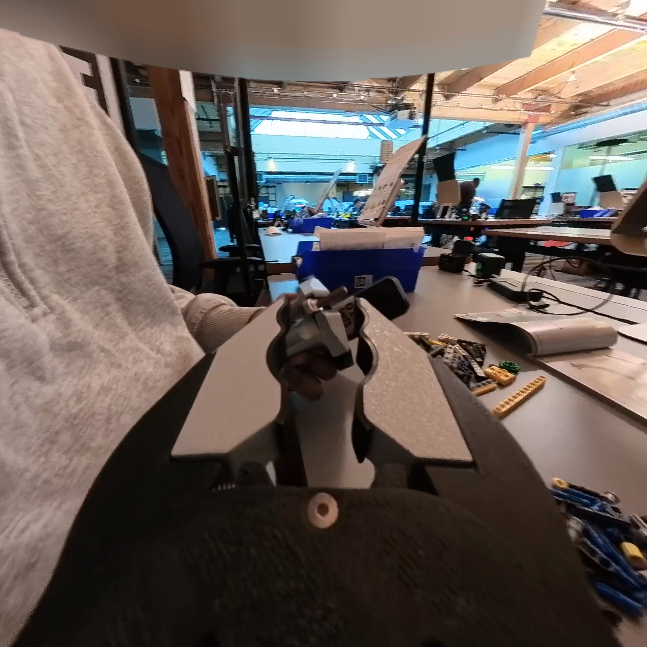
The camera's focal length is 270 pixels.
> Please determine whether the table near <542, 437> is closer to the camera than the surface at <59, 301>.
no
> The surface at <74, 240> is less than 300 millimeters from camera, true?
yes
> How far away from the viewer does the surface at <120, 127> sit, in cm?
Close to 56.2 centimeters.
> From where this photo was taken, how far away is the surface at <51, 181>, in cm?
The depth is 17.4 centimeters.
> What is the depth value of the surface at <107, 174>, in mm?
216 millimeters, roughly.
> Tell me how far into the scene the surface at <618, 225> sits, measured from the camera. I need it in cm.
41.9 centimeters or so.
